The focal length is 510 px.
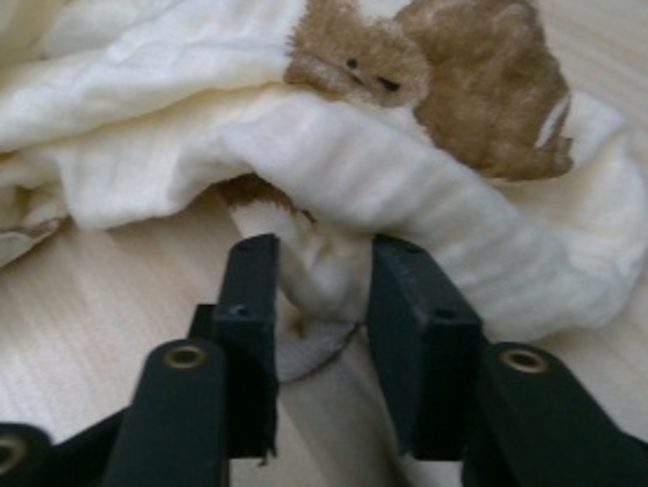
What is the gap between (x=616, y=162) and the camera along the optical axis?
0.350 ft

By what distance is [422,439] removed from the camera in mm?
73

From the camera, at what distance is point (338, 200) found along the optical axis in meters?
0.083

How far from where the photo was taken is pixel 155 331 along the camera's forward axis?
114 mm

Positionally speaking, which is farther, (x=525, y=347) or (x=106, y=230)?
(x=106, y=230)

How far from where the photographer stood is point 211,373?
0.063m

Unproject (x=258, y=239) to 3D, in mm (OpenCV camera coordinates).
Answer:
(-12, -1, 90)

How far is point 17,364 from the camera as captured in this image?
0.111 meters

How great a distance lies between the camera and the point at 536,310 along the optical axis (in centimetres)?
9.1

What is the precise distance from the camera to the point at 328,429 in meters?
0.105

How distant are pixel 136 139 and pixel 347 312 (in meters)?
0.050

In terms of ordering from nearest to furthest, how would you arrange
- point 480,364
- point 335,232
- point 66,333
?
point 480,364 → point 335,232 → point 66,333

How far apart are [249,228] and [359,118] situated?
0.030m

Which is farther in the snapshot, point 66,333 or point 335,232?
point 66,333

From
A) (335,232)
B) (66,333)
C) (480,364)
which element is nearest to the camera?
(480,364)

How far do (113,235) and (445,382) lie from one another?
92 millimetres

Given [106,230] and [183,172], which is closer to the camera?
[183,172]

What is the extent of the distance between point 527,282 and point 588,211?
25 mm

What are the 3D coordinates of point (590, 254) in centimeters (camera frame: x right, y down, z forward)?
(4.9, 0.2, 10.0)

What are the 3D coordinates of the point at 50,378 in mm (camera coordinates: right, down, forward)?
(-62, 31, 109)

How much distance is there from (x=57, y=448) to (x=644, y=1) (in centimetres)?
19.1

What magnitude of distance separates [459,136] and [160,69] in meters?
0.061

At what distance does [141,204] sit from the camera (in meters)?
0.093
